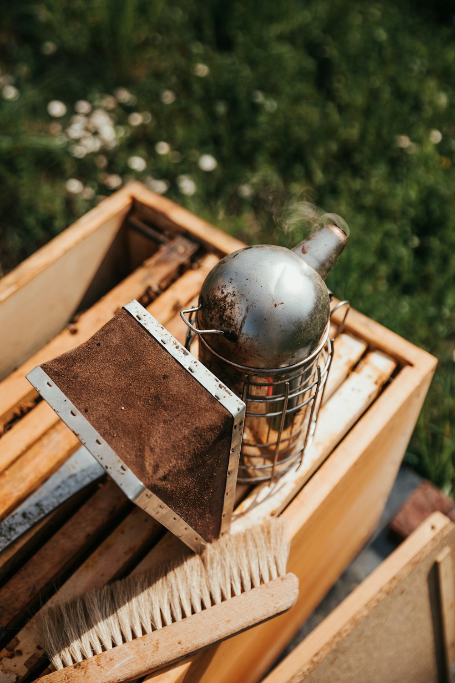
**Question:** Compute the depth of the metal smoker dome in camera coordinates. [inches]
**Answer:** I'd say 27.1 inches.

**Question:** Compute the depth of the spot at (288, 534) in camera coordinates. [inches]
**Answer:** I'd say 31.2 inches.

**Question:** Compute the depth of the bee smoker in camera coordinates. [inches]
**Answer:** I'd say 27.3 inches.

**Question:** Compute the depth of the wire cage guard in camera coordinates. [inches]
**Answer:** I'd say 29.6 inches.

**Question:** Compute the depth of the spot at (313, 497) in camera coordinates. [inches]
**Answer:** I'd say 32.3 inches.

